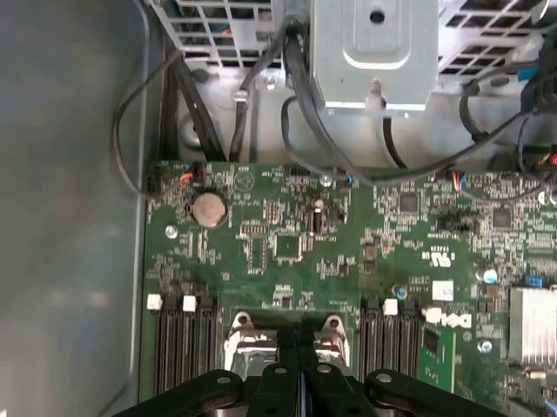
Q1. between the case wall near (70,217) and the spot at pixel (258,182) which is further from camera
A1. The spot at pixel (258,182)

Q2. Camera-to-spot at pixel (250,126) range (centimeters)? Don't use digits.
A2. Twenty-three centimetres

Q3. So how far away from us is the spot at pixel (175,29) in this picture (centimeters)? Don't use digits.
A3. Eighteen centimetres

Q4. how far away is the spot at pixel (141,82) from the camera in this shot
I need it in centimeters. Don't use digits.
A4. Twenty centimetres

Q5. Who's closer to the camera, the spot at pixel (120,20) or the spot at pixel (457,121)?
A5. The spot at pixel (120,20)

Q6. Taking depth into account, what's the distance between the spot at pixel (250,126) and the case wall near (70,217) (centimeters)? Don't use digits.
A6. Thirteen centimetres

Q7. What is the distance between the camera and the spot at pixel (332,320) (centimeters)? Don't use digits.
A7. Twenty-one centimetres

